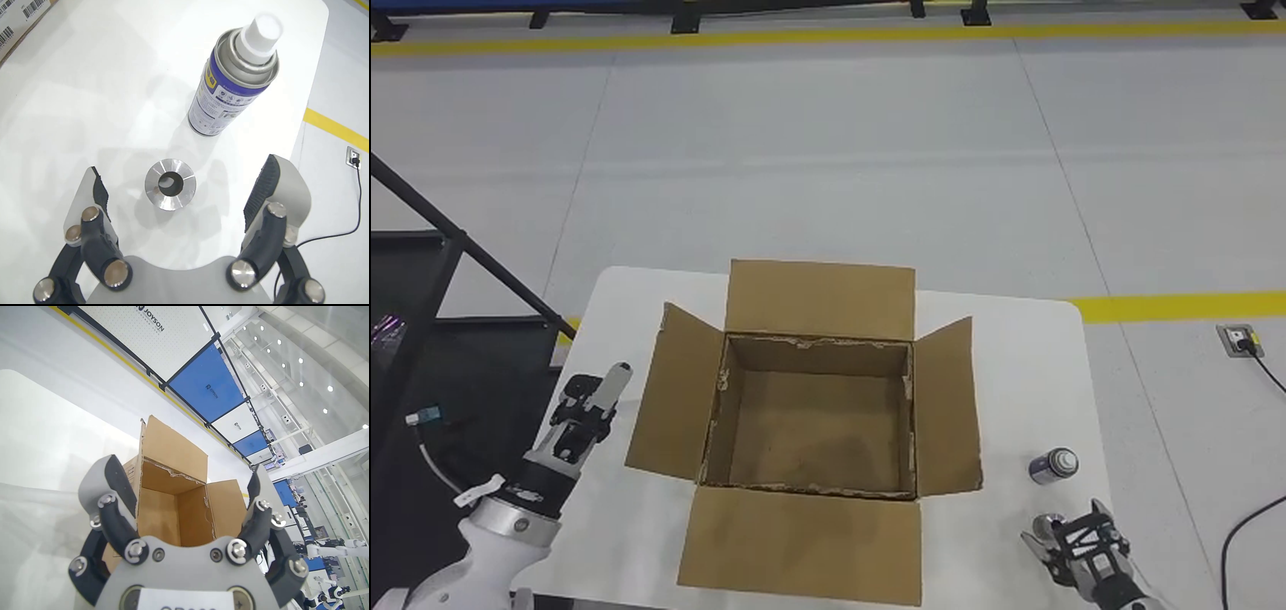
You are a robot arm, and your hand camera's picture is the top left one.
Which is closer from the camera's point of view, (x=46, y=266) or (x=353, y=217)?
(x=46, y=266)

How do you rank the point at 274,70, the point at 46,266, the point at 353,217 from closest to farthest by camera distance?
the point at 274,70, the point at 46,266, the point at 353,217

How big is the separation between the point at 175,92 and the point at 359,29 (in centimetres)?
210.2

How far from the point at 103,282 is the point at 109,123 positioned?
6.22 inches

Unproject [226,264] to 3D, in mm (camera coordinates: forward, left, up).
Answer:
(64, -15, -43)

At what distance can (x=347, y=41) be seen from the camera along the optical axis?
1.216 meters

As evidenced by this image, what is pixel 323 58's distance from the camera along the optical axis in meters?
1.129

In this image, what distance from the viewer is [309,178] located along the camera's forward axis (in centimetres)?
90.3

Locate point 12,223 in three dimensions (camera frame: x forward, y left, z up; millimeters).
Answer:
(157, 163, -69)

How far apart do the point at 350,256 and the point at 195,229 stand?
1.144 metres

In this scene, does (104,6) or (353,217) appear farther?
(353,217)

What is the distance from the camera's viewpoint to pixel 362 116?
1.073 meters

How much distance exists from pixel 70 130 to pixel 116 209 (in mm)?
96

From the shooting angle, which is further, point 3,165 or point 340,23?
point 340,23

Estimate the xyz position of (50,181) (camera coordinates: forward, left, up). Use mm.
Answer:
(169, 134, -31)

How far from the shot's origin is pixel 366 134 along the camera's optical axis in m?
1.044

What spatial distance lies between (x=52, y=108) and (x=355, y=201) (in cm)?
138.4

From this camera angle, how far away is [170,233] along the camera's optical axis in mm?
172

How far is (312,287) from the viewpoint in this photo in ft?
0.206

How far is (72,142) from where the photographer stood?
17.9 cm

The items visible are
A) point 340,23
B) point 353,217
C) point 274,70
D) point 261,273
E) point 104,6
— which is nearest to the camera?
point 261,273

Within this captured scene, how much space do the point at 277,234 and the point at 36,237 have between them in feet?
0.668

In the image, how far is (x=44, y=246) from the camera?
0.157 metres
